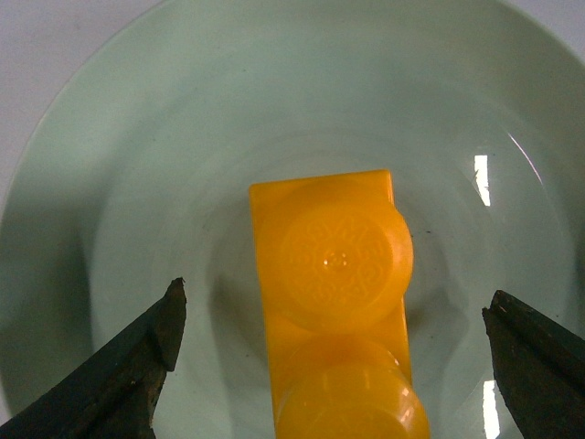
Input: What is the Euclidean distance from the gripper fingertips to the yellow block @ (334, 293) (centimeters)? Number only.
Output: 3
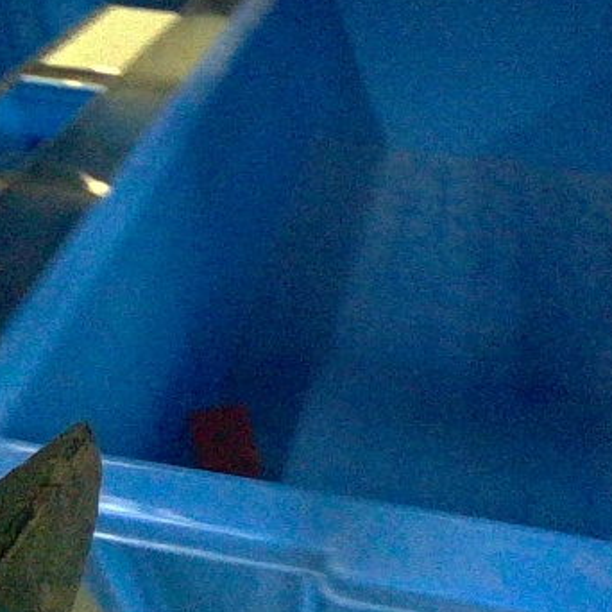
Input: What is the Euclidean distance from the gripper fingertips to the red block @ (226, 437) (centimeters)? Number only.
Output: 28
